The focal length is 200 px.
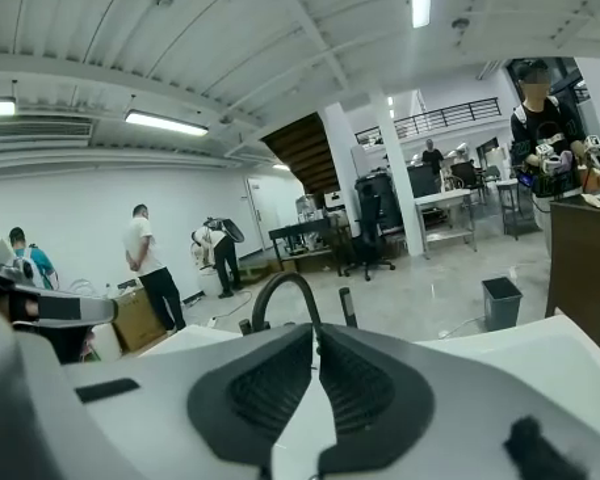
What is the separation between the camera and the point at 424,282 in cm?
183.7

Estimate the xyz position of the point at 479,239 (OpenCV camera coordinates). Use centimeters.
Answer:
(268.4, 3.0, 230.8)

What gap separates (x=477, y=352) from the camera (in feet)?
1.14

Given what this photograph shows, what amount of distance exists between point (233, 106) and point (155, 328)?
3.10 m

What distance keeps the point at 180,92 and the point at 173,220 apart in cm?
229.3

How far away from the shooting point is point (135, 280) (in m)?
2.57

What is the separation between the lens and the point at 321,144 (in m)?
4.03

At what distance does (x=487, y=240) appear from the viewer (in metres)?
2.16

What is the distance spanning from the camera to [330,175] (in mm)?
4816

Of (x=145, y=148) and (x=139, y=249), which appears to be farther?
(x=145, y=148)

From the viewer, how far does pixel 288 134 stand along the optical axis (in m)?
3.82

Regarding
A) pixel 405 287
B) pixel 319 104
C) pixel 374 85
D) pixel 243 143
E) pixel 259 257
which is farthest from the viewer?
pixel 259 257

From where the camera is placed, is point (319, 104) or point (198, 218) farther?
point (198, 218)

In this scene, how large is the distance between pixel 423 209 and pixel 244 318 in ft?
9.50

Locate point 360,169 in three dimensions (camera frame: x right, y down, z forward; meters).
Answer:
(1.403, -1.644, 4.327)

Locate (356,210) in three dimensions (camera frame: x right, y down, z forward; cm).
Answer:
(98.8, -51.5, 335.4)

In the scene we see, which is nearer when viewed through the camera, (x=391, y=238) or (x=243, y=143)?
(x=391, y=238)

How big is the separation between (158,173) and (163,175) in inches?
4.16

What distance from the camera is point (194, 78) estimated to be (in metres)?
1.85

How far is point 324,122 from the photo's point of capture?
3.18 metres

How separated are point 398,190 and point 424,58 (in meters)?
2.15

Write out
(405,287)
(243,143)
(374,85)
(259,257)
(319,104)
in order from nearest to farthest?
(405,287) < (374,85) < (319,104) < (243,143) < (259,257)

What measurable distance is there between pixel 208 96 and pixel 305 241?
310.0 centimetres
